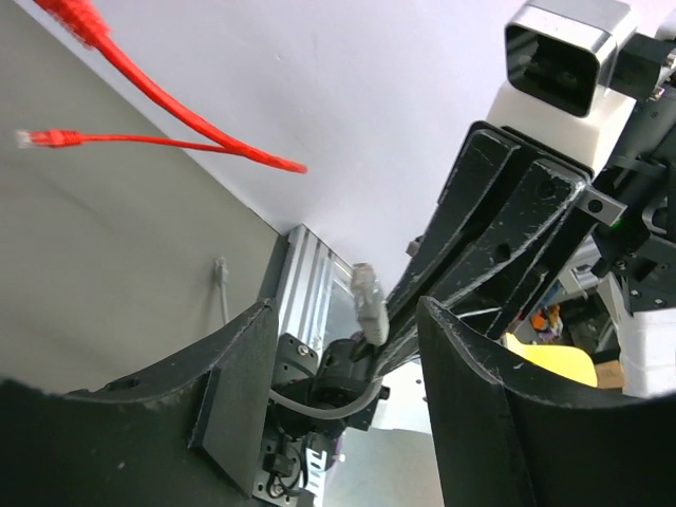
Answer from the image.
In this image, the depth of the point at (649, 329) is roughly 0.288 meters.
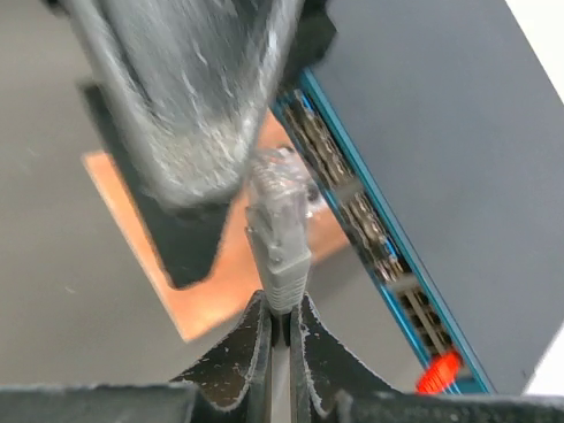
In this image, the depth of the point at (408, 35) is roughly 0.330 meters.
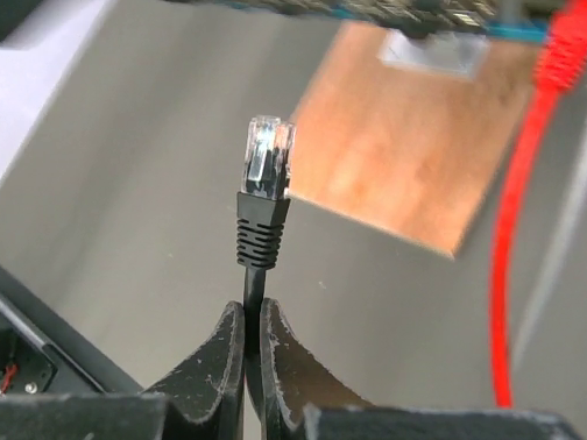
In this image, the depth of the point at (549, 4) is roughly 0.166 meters.
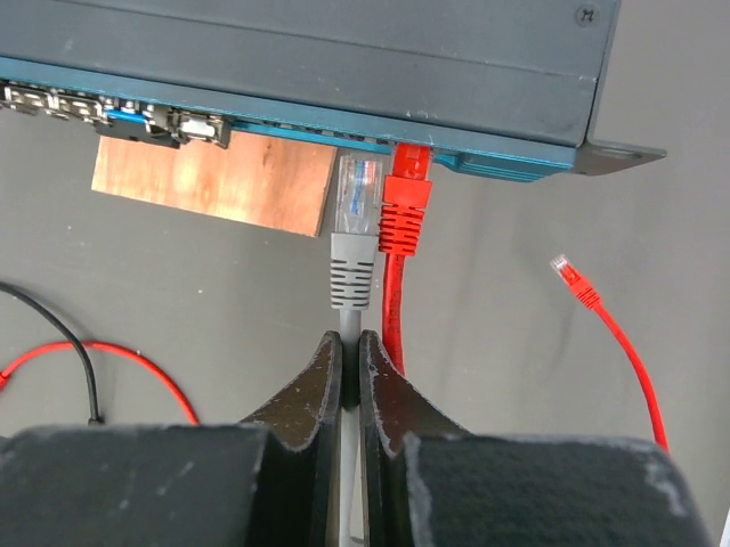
In this image, the depth of the point at (692, 345) is roughly 0.389 meters.
